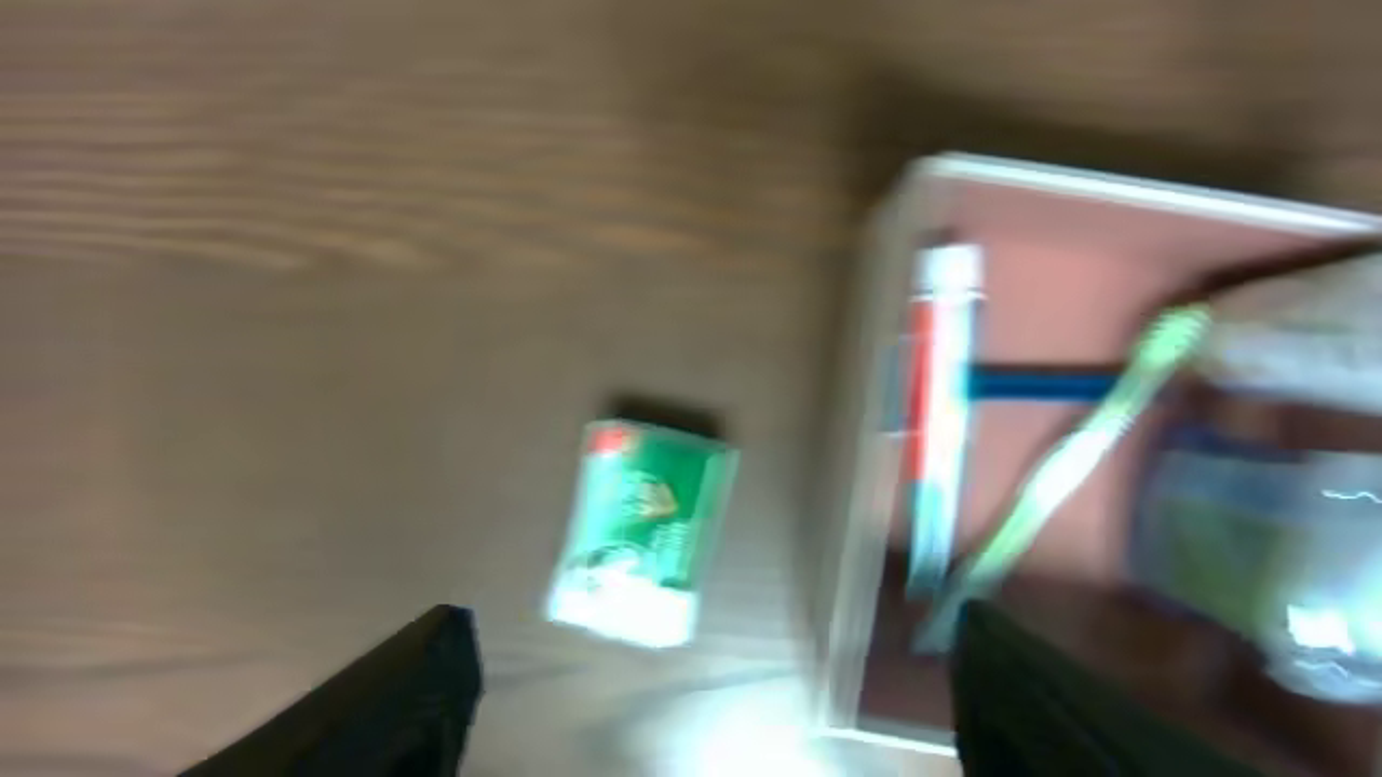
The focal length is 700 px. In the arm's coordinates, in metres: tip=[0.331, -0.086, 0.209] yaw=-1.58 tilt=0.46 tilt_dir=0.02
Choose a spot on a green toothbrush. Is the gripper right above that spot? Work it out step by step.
Green toothbrush: pixel (1169, 344)
Going straight down, the gripper lands at: (700, 476)
Offset right in the picture ≈ 0.204 m
Offset up in the picture ≈ 0.058 m
Picture right, in the arm's axes = (cos(yaw), sin(yaw)) = (cos(-1.58), sin(-1.58)) = (-0.009, -1.000)
Picture up, in the arm's axes = (-sin(yaw), cos(yaw)) = (1.000, -0.009)
Move = offset right × picture right + offset up × picture up = 0.204 × (-0.009, -1.000) + 0.058 × (1.000, -0.009) = (0.056, -0.205) m
New position = tip + move = (0.331, -0.086) + (0.056, -0.205) = (0.387, -0.291) m
Distance to move = √(0.056² + (-0.205)²) = 0.213 m
Lined up (within 0.02 m)? 0.213 ≥ 0.02, so no
